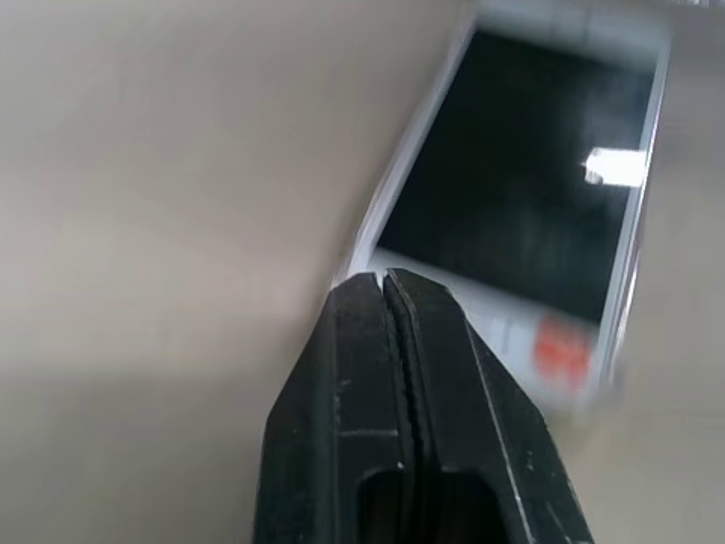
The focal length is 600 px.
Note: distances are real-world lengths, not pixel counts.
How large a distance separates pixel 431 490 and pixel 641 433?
0.067 m

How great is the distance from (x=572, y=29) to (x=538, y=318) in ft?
0.332

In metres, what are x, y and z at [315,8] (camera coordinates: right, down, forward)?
(-0.014, -0.080, 0.178)

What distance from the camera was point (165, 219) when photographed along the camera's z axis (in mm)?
131

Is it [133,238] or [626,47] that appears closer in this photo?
[133,238]

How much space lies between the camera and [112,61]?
161 mm

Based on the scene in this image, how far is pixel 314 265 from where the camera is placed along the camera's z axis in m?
0.126

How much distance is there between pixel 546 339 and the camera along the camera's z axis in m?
0.120

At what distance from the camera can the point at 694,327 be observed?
12.3 centimetres

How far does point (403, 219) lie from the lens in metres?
0.135

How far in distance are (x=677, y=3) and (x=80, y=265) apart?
7.51 inches

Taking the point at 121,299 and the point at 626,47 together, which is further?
the point at 626,47

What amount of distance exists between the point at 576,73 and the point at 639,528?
0.118 meters

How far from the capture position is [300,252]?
128mm

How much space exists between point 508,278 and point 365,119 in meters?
0.055

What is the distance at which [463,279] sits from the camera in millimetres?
127

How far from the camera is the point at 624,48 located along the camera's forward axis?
17.3cm

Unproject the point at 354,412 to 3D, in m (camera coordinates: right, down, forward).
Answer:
(-0.001, 0.015, 0.063)

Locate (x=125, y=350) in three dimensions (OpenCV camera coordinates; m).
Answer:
(-0.045, 0.015, 0.112)

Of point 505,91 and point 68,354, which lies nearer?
point 68,354

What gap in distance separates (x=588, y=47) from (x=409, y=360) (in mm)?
141
